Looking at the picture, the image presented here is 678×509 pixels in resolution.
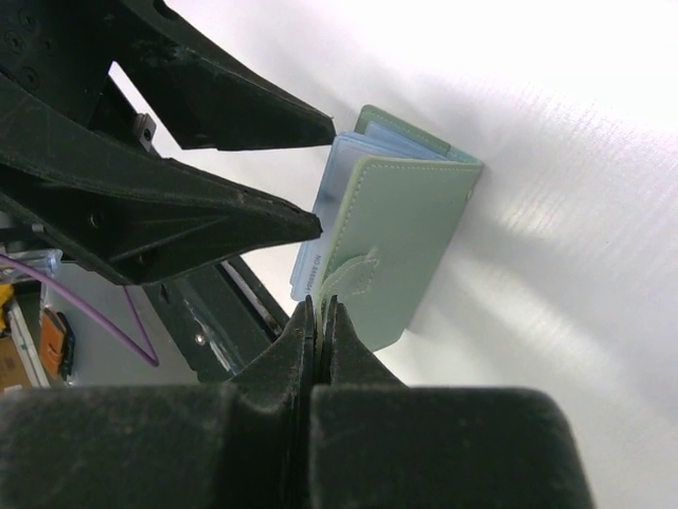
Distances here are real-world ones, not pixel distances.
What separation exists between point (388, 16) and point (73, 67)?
0.156 m

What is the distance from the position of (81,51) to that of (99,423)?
0.534 feet

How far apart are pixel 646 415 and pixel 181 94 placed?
23.0 cm

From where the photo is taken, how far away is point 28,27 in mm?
128

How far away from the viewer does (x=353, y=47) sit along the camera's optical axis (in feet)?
0.791

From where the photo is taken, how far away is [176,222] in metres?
0.155

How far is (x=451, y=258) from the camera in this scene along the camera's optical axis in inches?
8.48

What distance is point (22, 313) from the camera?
7.205ft

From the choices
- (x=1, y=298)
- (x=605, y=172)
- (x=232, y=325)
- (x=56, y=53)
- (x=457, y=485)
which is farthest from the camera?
(x=1, y=298)

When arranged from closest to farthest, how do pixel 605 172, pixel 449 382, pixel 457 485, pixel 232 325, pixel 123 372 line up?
pixel 457 485 → pixel 605 172 → pixel 449 382 → pixel 232 325 → pixel 123 372

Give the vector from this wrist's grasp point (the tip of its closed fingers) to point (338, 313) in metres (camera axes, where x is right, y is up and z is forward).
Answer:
(0.005, 0.002, -0.018)

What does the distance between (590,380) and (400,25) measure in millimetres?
196

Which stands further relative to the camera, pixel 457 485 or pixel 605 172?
pixel 605 172

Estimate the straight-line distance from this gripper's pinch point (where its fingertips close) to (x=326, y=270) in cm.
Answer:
1.8

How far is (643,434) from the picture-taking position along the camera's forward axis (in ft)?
0.549

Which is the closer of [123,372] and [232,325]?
[232,325]

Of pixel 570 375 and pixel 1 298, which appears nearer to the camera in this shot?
pixel 570 375

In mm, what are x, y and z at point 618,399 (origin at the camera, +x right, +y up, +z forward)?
(116, -59, 172)

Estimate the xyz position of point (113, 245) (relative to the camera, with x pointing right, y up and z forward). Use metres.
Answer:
(-0.084, 0.004, 0.153)

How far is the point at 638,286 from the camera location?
0.532ft

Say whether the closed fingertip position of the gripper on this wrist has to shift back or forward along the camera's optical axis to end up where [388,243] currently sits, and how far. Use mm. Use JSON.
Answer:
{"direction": "forward", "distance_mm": 29}

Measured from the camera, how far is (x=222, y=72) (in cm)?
16.1

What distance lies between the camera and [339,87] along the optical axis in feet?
0.826

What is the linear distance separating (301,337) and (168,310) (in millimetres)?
385

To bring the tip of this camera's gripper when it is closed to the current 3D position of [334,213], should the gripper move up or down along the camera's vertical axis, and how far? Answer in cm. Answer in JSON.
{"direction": "up", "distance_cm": 3.9}

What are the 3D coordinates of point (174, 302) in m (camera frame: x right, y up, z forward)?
(-0.177, -0.048, 0.437)
